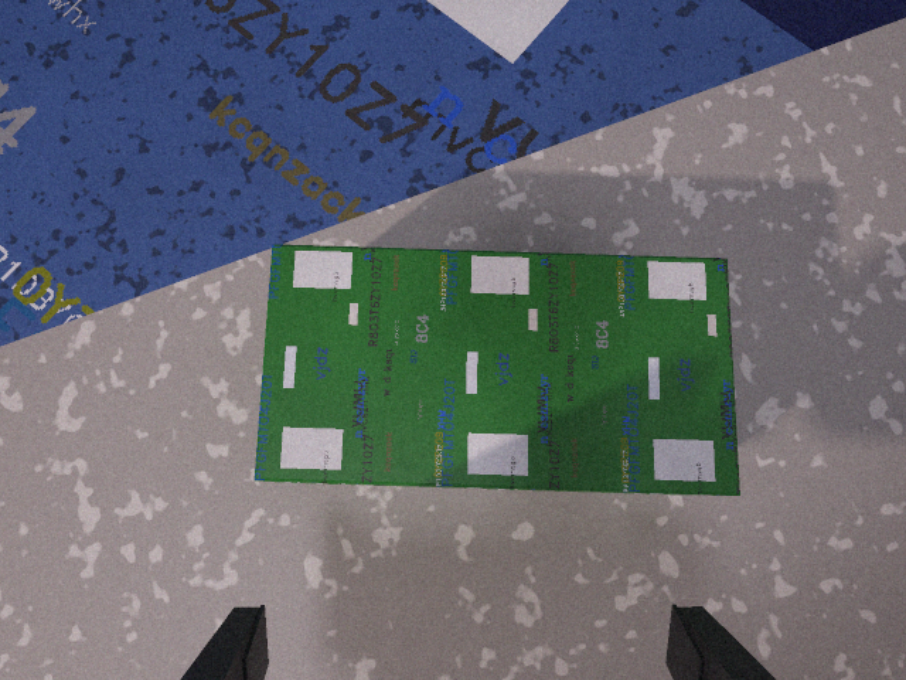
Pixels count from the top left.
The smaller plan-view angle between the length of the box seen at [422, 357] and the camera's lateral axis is 1°.
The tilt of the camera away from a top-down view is 12°.
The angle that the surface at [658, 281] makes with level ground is 0°.
